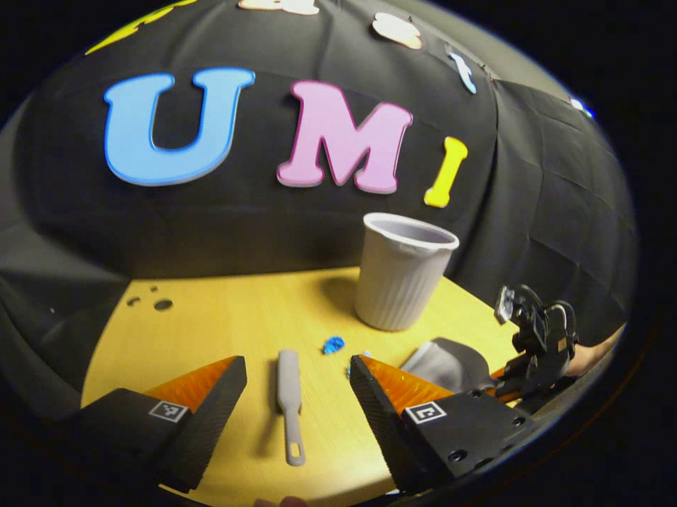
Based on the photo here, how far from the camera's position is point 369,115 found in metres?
0.487

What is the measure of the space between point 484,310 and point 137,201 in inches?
44.75

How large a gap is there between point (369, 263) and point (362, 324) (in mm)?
187

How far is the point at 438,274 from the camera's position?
47.1cm

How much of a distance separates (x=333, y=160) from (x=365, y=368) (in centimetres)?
52.7

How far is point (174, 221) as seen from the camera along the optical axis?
43.8 centimetres

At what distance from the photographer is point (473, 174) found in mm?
810

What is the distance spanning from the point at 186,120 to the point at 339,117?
357 millimetres

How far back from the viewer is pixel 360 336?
502 mm

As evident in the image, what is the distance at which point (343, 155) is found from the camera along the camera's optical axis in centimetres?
52.6

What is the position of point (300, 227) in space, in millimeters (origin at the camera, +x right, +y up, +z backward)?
(-101, 82, -602)

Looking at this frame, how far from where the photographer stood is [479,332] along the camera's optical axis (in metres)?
0.568

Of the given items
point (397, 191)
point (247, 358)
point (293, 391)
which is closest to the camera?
point (293, 391)

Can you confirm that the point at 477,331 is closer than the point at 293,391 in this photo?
No

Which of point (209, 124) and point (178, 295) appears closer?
point (209, 124)

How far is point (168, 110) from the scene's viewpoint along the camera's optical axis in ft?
0.920

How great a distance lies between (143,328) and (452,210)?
114.0cm

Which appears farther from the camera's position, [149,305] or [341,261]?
[341,261]

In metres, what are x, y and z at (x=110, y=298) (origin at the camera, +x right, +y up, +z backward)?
(-0.621, -0.141, -0.369)

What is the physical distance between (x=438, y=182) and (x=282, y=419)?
0.866m

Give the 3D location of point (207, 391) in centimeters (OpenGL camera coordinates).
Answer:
(-6.6, -8.4, -8.3)

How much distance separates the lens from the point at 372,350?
0.466 meters

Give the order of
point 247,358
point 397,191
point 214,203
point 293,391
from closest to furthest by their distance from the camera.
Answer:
point 293,391, point 247,358, point 214,203, point 397,191
